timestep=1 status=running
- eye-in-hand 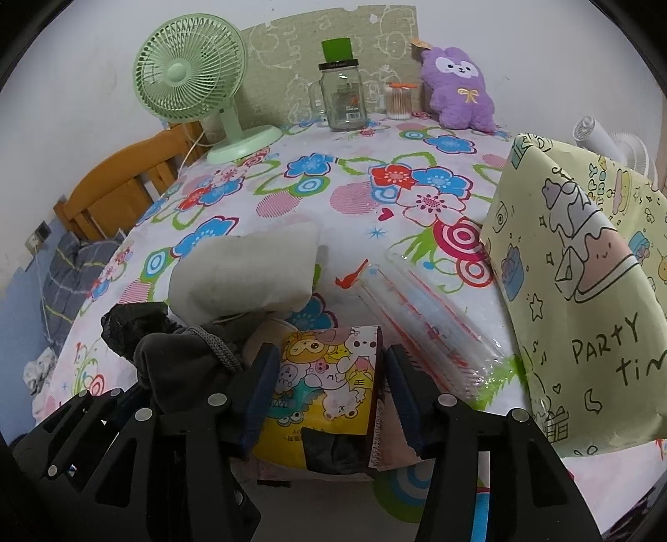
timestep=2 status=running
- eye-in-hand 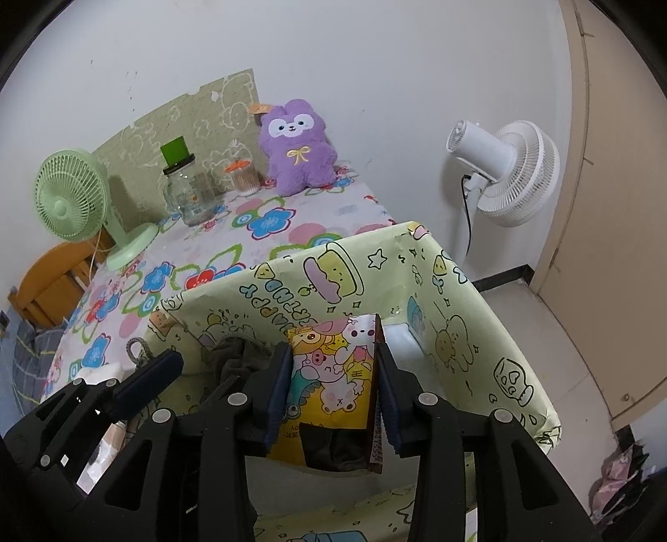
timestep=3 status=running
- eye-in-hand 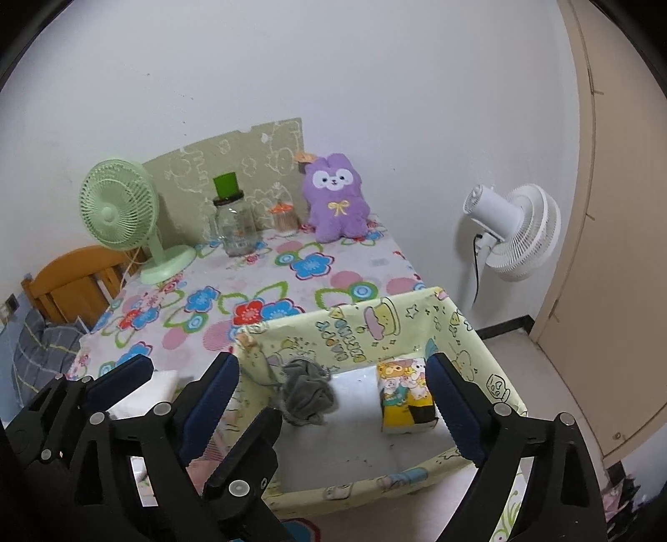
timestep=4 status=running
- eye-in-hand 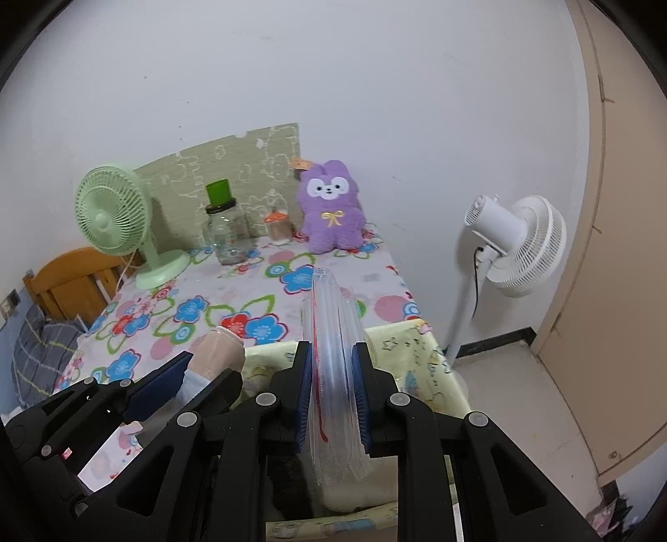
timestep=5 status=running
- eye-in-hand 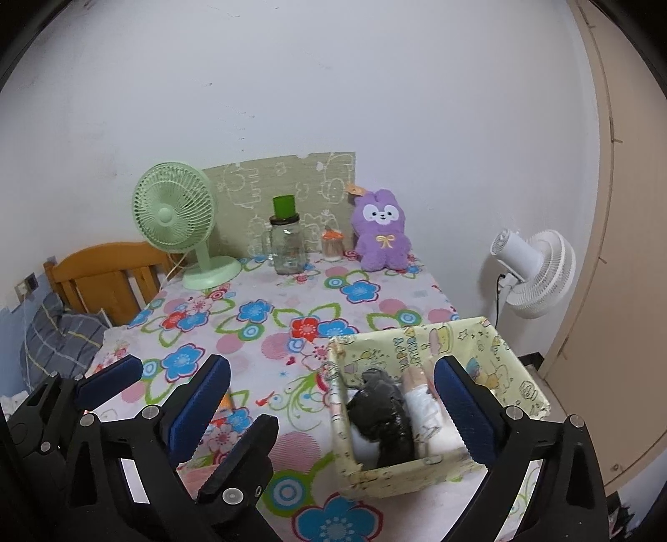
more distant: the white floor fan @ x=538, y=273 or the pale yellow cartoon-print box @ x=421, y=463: The white floor fan.
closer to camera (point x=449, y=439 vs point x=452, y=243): Point x=449, y=439.
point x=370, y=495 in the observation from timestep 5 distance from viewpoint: 6 inches.
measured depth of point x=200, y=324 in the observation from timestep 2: 6 inches.
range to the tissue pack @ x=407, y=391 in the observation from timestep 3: 8 inches.
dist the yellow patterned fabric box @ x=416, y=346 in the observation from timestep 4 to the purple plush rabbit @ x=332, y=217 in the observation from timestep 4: 14 inches.
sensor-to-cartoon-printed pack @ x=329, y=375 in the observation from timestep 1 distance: 4 inches.
